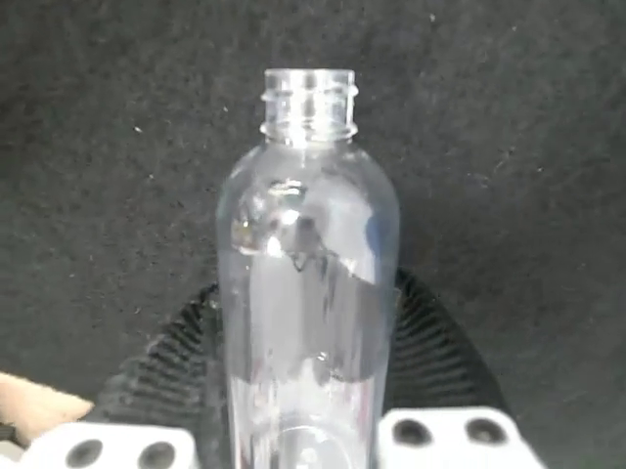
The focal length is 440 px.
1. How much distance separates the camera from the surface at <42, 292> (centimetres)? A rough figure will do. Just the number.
14
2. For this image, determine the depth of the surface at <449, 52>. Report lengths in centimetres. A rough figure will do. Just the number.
10
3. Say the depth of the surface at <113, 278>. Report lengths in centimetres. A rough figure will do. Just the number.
13
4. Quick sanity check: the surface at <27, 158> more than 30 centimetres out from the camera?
No
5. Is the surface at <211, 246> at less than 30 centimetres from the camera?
Yes
